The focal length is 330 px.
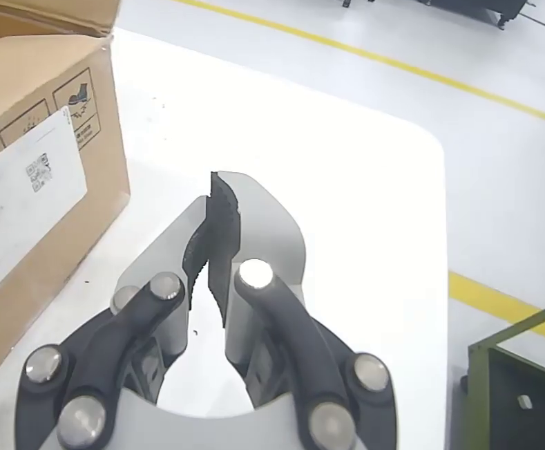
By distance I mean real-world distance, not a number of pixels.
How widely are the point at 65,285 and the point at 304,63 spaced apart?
73.20 inches

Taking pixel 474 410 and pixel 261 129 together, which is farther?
pixel 474 410

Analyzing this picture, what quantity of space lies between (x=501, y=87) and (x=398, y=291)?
2433 millimetres

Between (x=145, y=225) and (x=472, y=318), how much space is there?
1.080 meters

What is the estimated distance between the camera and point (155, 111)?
15.69 inches

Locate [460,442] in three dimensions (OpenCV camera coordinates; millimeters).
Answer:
(442, 512, 859)

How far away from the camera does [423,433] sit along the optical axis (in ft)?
0.831

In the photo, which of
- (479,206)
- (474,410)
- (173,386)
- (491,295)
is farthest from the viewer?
(479,206)

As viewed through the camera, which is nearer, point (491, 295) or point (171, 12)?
point (491, 295)

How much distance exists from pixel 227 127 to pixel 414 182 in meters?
0.234

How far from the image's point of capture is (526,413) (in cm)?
81.1

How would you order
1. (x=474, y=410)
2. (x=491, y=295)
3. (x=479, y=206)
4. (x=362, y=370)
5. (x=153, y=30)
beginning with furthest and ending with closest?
(x=153, y=30) > (x=479, y=206) > (x=491, y=295) > (x=474, y=410) > (x=362, y=370)

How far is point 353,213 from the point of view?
36.7 centimetres

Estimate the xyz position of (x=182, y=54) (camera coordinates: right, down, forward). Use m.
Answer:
(-0.141, -0.269, 0.487)

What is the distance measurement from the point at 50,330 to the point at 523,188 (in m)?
1.830

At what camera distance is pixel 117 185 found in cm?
27.1

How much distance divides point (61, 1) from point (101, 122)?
0.092 m

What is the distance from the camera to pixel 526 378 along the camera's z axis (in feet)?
2.813

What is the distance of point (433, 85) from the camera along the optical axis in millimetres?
1964

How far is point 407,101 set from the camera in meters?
1.785

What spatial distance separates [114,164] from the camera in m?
0.253

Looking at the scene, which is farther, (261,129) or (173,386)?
(261,129)

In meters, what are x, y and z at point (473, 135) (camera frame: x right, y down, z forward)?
(0.980, -0.442, 1.726)
